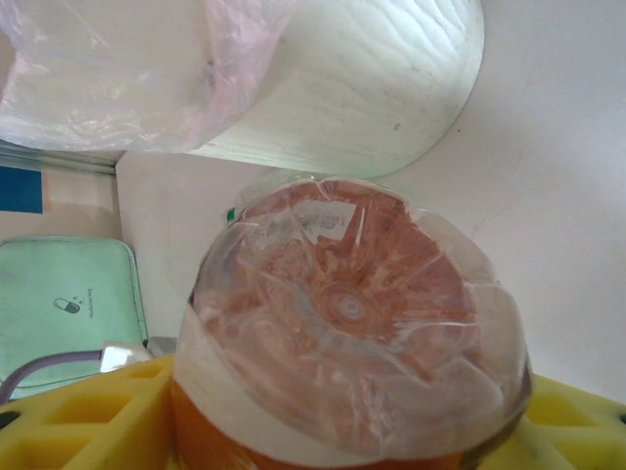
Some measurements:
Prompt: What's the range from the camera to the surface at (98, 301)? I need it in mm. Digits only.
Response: 678

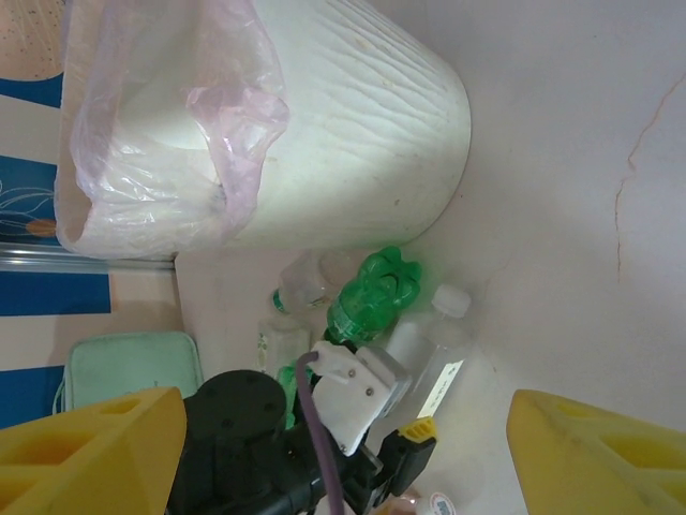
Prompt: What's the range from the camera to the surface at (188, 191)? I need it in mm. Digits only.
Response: 237

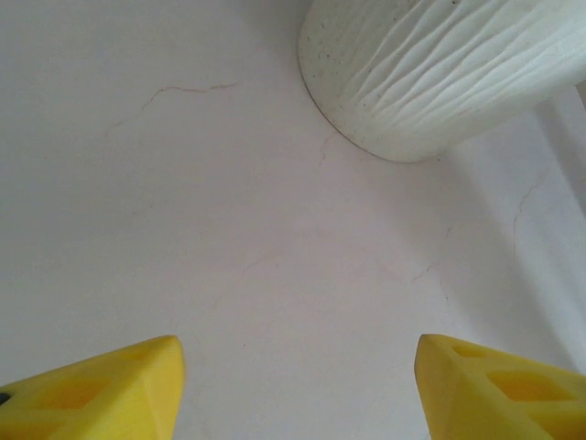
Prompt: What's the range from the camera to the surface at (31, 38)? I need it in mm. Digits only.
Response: 272

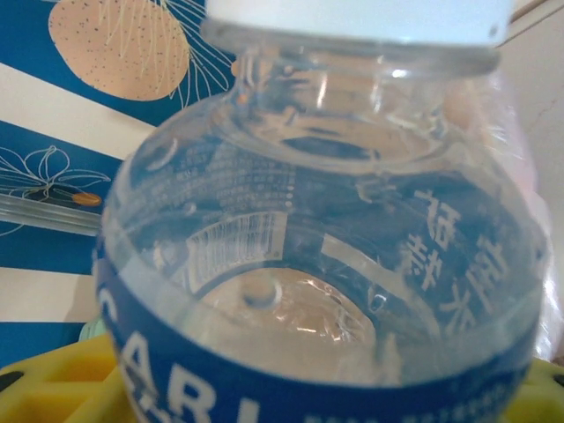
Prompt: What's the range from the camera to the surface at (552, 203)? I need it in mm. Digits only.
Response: 379

